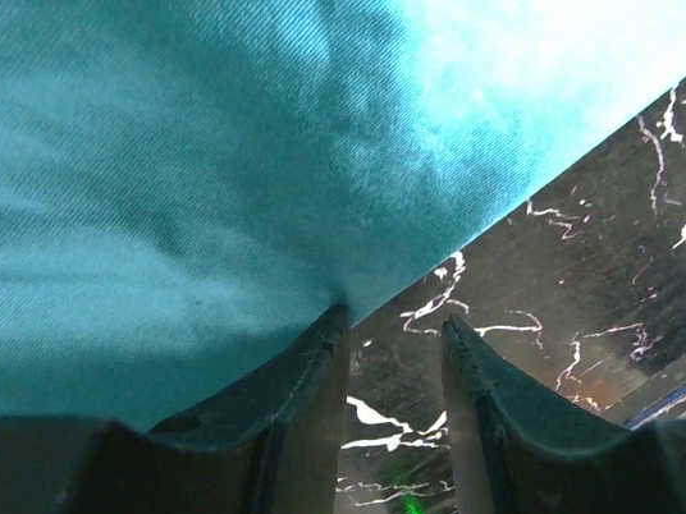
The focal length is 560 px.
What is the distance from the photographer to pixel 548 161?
4.93 inches

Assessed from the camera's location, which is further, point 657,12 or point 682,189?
point 682,189

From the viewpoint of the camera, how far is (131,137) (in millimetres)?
95

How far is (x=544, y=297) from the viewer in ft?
0.60

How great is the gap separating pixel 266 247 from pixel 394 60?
47 millimetres

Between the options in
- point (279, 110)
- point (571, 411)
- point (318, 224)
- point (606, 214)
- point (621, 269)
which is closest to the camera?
point (571, 411)

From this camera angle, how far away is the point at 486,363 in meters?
0.10

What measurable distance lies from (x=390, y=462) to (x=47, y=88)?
0.20 m

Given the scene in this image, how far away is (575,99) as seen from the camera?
0.11 metres

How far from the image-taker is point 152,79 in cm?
8.9

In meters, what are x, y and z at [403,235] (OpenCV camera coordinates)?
(0.015, -0.005, 0.129)

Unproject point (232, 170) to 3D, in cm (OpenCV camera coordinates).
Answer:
(-2.0, -1.6, 10.4)

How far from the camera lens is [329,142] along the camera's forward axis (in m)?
0.11

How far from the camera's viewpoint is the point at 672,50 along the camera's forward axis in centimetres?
11.2

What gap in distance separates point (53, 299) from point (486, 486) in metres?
0.09

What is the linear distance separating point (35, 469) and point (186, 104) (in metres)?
0.07

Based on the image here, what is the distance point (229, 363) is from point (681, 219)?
15.5cm

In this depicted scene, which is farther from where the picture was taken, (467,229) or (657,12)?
(467,229)

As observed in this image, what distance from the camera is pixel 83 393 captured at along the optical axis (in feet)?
0.44

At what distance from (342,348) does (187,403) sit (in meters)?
0.05

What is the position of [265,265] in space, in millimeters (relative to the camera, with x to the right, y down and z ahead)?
(-16, 2, 124)

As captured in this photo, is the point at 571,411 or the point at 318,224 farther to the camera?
the point at 318,224

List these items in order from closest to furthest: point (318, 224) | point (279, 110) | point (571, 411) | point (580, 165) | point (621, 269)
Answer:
point (571, 411) < point (279, 110) < point (318, 224) < point (580, 165) < point (621, 269)
